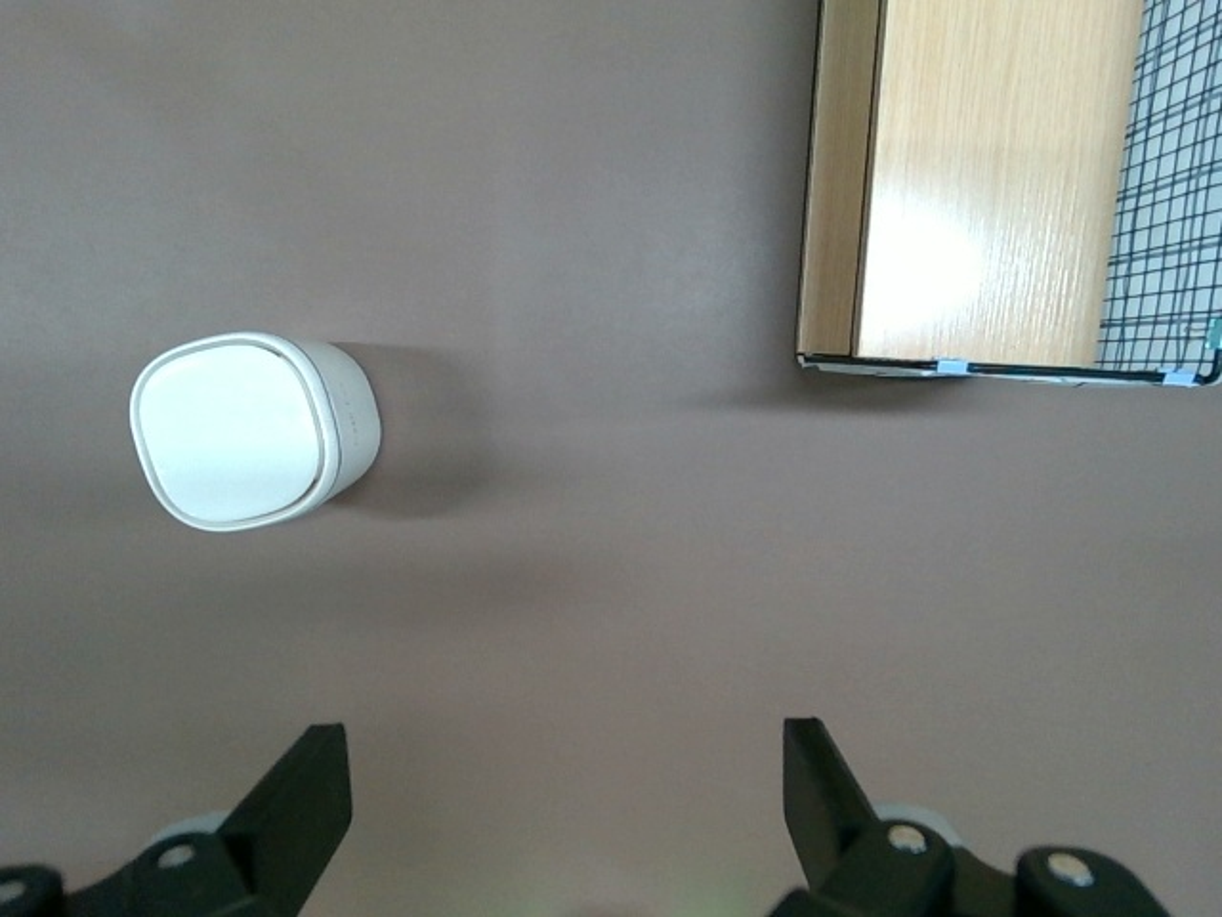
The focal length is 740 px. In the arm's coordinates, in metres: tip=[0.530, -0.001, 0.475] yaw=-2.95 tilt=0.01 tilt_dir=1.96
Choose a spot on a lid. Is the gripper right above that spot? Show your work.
Lid: at (222, 411)
Spot straight below the gripper: (609, 444)
Offset right in the picture ≈ -0.255 m
Offset up in the picture ≈ 0.042 m
Picture right, in the arm's axes = (cos(yaw), sin(yaw)) = (cos(-2.95), sin(-2.95)) = (-0.982, -0.190)
Picture up, in the arm's axes = (-sin(yaw), cos(yaw)) = (0.190, -0.982)
Move = offset right × picture right + offset up × picture up = -0.255 × (-0.982, -0.190) + 0.042 × (0.190, -0.982) = (0.258, 0.007) m
Target = tip + move = (0.530, -0.001) + (0.258, 0.007) = (0.788, 0.006) m
Distance to move = √(0.258² + 0.007²) = 0.258 m
Lined up (within 0.02 m)? 0.258 ≥ 0.02, so no
